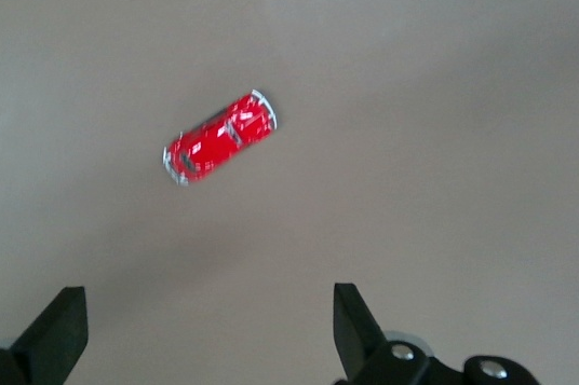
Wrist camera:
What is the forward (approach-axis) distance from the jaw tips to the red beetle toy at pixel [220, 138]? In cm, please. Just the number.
24.1

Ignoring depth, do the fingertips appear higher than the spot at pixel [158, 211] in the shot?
No.

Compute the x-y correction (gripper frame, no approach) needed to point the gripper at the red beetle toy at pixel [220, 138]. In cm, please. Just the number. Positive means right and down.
[-0.7, -3.8]

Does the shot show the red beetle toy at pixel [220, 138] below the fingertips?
No.

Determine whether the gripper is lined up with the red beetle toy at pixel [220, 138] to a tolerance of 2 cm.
No.

